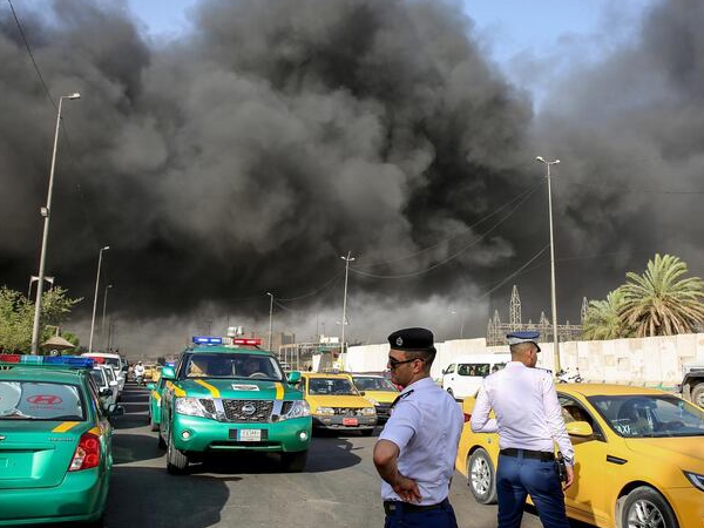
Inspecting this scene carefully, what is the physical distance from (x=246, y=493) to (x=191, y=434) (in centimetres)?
104

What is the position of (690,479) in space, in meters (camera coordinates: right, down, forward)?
(2.46, 1.57, 4.77)

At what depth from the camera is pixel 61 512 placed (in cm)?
503

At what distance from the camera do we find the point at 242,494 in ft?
24.8

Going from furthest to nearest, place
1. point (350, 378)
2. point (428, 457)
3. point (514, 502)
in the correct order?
point (350, 378) > point (514, 502) > point (428, 457)

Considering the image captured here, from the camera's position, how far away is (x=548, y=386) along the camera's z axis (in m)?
4.45

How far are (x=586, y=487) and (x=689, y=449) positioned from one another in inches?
37.4

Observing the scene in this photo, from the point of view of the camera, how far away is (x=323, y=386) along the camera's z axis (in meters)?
15.7

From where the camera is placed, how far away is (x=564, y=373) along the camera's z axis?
27.1 meters

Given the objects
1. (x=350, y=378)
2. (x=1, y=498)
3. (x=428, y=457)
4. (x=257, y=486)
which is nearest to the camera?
(x=428, y=457)

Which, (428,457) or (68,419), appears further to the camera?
(68,419)

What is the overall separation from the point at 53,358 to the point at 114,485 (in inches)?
173

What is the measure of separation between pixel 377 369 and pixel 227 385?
4681 centimetres

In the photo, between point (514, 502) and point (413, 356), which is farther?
point (514, 502)

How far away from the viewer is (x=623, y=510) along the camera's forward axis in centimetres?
526

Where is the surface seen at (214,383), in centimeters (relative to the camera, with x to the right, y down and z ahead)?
(-178, 154, 876)

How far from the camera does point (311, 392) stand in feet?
50.0

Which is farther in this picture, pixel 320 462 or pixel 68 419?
pixel 320 462

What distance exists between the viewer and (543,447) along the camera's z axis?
4226 millimetres

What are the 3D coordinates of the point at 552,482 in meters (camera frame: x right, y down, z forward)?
(1.25, 1.36, 4.12)

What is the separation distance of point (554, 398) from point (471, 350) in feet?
135

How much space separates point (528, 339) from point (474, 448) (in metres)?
3.05

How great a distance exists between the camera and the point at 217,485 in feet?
26.6
